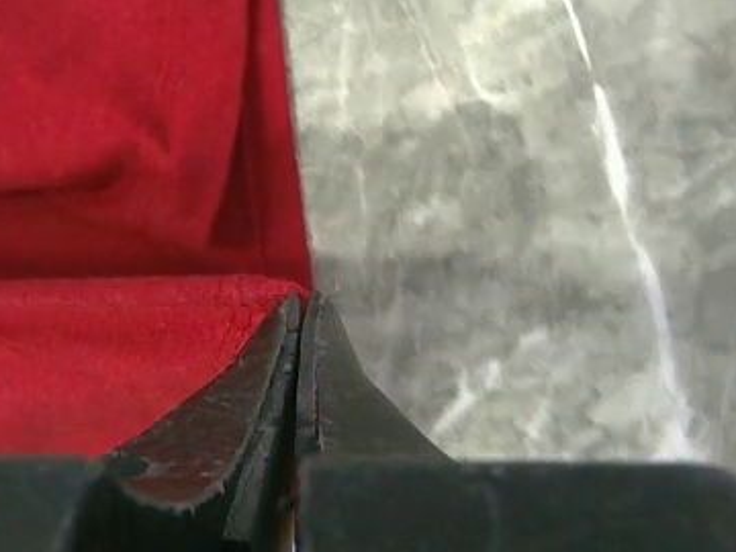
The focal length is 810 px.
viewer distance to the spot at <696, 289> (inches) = 8.4
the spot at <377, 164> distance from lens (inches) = 8.7
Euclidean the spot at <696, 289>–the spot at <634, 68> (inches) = 2.4
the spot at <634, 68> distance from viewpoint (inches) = 8.2
